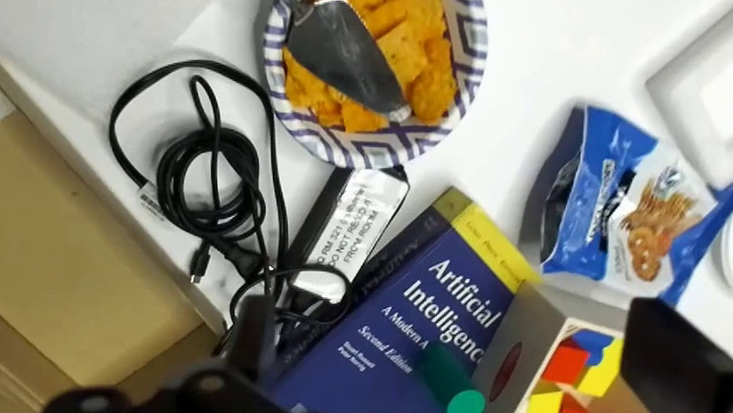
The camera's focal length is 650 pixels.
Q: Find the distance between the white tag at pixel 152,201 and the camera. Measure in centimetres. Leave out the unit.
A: 44.0
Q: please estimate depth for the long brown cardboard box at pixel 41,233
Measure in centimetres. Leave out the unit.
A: 42.4
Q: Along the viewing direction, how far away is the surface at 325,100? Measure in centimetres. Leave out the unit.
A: 43.9
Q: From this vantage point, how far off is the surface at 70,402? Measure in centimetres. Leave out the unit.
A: 10.1
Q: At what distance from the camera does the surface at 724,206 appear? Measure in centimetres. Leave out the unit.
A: 56.2
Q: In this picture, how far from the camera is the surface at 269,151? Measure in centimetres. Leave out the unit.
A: 45.5
